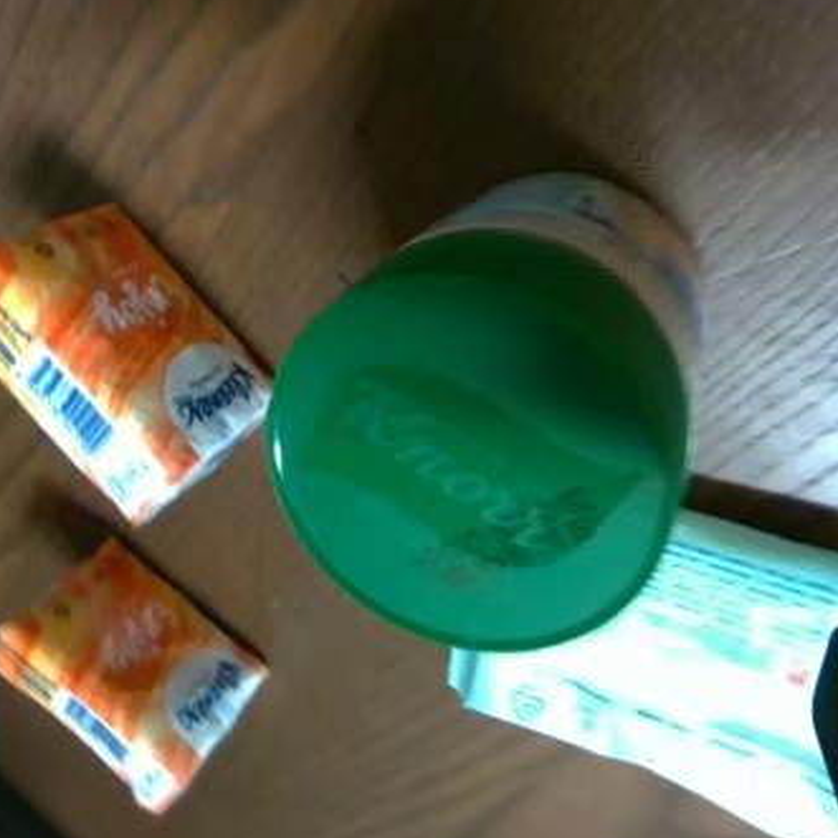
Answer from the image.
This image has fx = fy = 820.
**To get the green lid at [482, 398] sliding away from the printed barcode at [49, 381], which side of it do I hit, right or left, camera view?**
Left.

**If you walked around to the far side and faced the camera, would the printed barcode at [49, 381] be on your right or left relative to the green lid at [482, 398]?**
Right.

